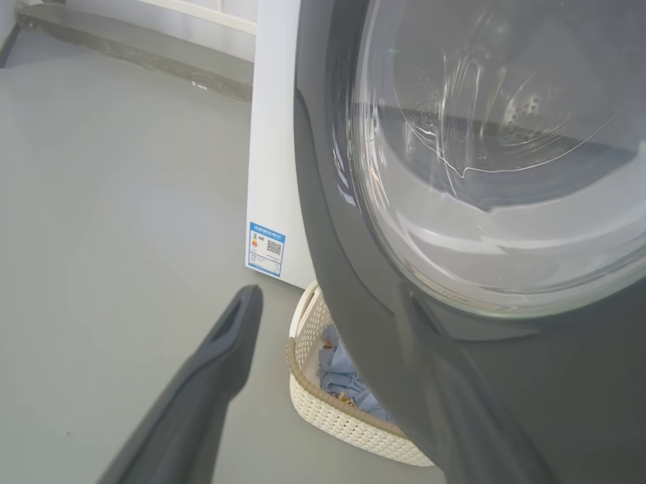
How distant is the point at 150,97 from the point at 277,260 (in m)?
0.851

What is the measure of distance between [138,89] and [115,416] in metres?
1.061

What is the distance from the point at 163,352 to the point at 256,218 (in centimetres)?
24.6

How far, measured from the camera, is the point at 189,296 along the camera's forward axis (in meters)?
0.585

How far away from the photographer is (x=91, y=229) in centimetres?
64.2

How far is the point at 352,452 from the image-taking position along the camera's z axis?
0.456 meters

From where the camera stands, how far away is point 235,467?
1.382 feet

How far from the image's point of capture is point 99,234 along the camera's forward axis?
637 millimetres

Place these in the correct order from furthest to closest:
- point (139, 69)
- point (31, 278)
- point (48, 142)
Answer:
point (139, 69) → point (48, 142) → point (31, 278)

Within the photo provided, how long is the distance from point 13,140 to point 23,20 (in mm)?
736

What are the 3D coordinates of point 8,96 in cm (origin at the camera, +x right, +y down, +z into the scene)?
(-89.9, -41.6, 92.4)

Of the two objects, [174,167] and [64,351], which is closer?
[64,351]

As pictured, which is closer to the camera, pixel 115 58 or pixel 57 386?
pixel 57 386

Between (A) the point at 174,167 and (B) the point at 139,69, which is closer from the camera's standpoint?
(A) the point at 174,167

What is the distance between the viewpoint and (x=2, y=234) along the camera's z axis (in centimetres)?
59.1

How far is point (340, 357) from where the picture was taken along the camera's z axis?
1.605ft

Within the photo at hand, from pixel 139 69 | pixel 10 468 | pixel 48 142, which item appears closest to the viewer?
pixel 10 468

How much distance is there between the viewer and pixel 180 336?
0.530m

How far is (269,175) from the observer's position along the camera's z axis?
19.09 inches

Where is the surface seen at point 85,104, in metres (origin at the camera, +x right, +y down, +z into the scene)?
(-0.706, -0.408, 0.977)

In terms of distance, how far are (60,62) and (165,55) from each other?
1.241 ft

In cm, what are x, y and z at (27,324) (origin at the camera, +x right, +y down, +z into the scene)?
(-43.7, 12.2, 49.3)

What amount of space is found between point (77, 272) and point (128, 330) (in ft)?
0.506
